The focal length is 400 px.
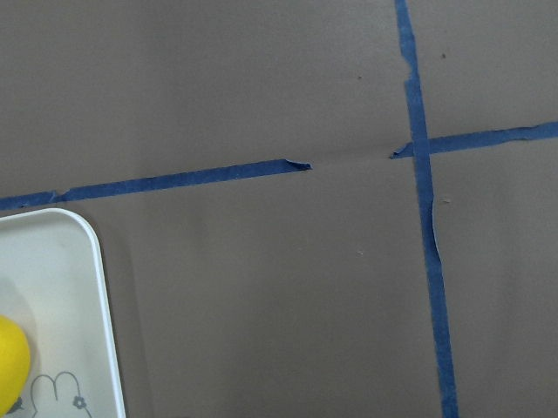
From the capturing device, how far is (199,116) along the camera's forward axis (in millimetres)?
294

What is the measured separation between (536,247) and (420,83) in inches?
5.12

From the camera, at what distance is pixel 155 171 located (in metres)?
0.299

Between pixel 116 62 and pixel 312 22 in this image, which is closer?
pixel 312 22

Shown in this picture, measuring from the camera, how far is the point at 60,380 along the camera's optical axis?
0.307 m

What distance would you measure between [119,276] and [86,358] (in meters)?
0.067

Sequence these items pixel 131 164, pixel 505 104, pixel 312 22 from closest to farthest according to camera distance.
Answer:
pixel 505 104 → pixel 312 22 → pixel 131 164

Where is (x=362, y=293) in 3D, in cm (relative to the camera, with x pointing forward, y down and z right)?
(27.4, 5.9, 5.6)

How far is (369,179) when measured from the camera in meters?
0.274

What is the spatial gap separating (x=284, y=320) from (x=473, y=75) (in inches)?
8.20

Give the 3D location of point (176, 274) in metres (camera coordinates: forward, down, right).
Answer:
(0.295, 0.049, -0.076)

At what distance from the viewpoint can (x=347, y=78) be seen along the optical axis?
277 millimetres

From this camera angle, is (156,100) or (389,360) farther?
(156,100)

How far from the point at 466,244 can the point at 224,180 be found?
0.170m

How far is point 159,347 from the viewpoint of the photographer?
29.6cm

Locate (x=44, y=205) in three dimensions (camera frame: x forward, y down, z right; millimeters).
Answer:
(314, -1, -184)

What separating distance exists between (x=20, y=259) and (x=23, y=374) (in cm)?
8.5

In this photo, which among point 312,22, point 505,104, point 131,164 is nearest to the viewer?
point 505,104

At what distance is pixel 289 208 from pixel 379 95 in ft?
0.324

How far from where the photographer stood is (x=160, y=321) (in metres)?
0.297

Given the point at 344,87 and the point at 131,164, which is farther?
the point at 131,164

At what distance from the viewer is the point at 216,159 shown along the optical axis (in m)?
0.291

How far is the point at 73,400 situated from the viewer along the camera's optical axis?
305 millimetres
